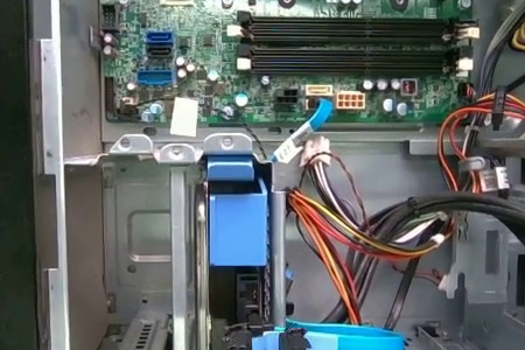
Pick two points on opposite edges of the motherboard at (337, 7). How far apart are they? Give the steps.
True span: about 24.7 cm
Edge pixels: (102, 7), (473, 7)
Apparent span = 473 - 102 = 371 px
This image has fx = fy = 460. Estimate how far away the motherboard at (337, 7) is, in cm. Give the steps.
Depth = focal length * true span / apparent span = 460 * 24.7 / 371 = 30.6 cm
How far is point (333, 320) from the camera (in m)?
0.263
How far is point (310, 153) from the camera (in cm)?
31.3
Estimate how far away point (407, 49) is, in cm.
30.6
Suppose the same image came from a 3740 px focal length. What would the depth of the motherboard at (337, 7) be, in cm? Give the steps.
Depth = focal length * true span / apparent span = 3740 * 24.7 / 371 = 249.0 cm
